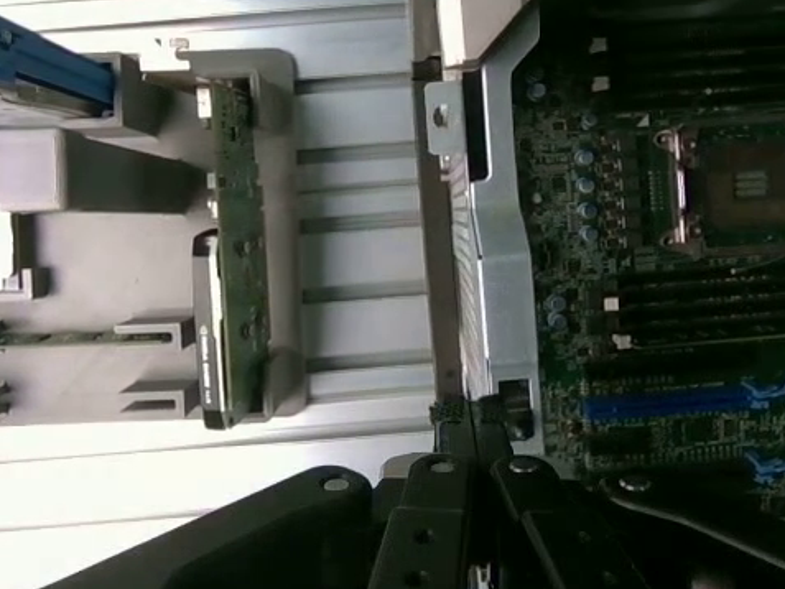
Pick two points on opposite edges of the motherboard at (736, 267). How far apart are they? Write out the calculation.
Actual size: about 25.6 cm
Endpoints: (736, 20), (736, 484)
Size in the image = 484 - 20 = 464 px
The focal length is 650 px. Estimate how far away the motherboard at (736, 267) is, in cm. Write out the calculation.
Depth = focal length * actual size / size in the image = 650 * 25.6 / 464 = 35.9 cm
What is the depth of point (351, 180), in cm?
37.0
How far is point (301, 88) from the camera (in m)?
0.370
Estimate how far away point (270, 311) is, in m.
0.356
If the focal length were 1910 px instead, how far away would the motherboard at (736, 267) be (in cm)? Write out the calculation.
Depth = focal length * actual size / size in the image = 1910 * 25.6 / 464 = 105.4 cm
